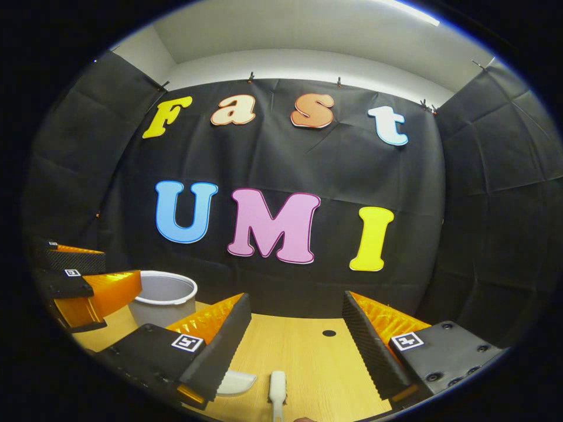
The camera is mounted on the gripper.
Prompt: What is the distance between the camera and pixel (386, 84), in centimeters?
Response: approximately 65.5 cm

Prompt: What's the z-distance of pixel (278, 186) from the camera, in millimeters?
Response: approximately 596 mm

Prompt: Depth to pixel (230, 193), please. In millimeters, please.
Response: approximately 607 mm

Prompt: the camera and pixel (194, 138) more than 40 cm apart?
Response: yes

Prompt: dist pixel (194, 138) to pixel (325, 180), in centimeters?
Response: approximately 53.3 cm

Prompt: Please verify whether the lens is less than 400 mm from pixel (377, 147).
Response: no

